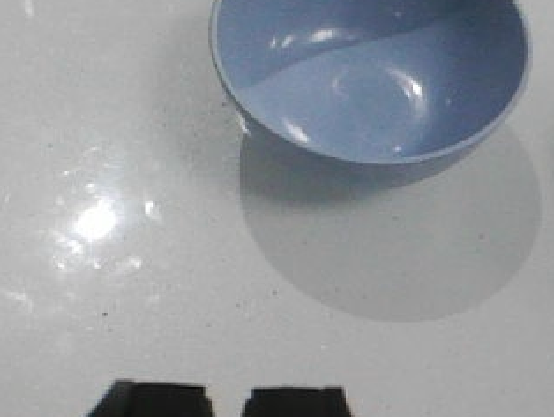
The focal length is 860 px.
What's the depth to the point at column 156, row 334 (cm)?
It's about 35.4 centimeters away.
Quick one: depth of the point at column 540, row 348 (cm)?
Looks like 36.0 centimeters.
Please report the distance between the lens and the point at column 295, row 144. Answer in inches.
Roughly 13.3 inches.
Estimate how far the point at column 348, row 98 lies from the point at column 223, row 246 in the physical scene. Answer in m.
About 0.100 meters apart.
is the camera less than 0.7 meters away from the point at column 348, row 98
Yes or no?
yes
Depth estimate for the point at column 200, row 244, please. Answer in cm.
About 37.7 centimeters from the camera.
